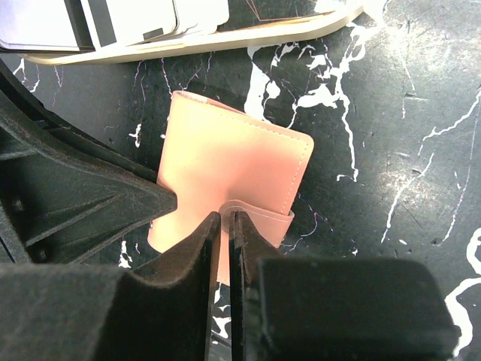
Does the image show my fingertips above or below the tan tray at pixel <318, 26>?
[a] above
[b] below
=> [b] below
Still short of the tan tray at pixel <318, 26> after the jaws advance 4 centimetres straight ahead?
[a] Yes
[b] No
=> [b] No
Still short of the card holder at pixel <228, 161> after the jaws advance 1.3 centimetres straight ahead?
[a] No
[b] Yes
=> [b] Yes
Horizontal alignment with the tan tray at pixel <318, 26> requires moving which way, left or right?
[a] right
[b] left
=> [a] right
